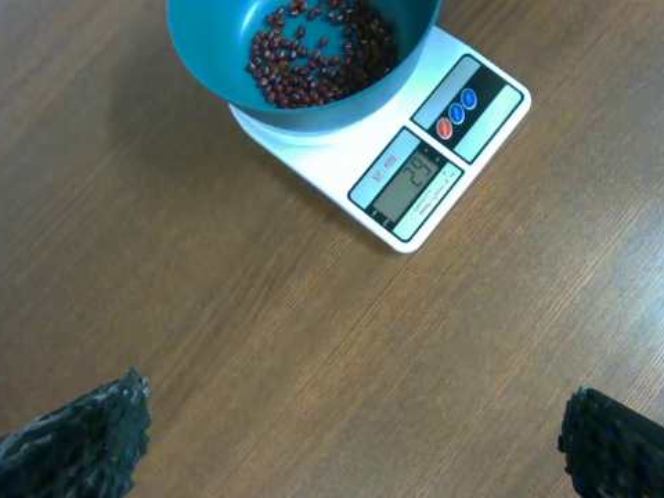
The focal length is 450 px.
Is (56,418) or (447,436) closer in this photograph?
(56,418)

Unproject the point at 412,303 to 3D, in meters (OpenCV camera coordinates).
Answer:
(0.058, 0.039, 0.317)

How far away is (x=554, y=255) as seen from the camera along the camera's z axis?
1.002 ft

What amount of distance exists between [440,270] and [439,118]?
11.0 centimetres

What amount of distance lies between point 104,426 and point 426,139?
28.5 cm

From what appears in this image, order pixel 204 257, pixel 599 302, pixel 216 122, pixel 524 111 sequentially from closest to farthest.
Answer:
1. pixel 599 302
2. pixel 524 111
3. pixel 204 257
4. pixel 216 122

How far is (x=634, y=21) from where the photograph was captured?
0.33 m

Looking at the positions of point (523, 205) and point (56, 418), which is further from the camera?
point (523, 205)

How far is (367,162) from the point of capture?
0.32 metres

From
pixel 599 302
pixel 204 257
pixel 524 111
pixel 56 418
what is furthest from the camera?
pixel 204 257

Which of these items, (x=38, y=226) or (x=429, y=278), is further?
(x=38, y=226)

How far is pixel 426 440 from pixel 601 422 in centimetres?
23.5

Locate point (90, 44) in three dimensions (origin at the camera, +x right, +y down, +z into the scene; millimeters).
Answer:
(-218, -185, 421)

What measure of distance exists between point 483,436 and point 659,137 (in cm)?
24.8

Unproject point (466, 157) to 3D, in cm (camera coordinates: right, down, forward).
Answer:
(9.7, -6.6, 31.6)

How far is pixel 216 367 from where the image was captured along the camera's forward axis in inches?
13.16

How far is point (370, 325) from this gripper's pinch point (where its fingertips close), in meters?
0.23

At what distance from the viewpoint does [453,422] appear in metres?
0.30

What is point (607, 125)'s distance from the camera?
31.7cm

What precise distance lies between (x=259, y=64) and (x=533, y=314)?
0.868 ft

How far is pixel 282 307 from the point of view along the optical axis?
0.34 metres

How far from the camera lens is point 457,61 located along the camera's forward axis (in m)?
0.33

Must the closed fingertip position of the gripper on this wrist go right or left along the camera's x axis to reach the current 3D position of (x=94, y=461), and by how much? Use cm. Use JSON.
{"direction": "left", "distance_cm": 4.7}

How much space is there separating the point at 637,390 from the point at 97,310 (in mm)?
394

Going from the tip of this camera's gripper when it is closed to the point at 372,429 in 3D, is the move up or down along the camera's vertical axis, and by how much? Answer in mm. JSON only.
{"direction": "down", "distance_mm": 89}

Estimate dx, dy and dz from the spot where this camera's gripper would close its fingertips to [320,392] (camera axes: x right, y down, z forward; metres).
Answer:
(-0.014, 0.067, 0.222)

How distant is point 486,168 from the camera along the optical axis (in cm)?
32.8
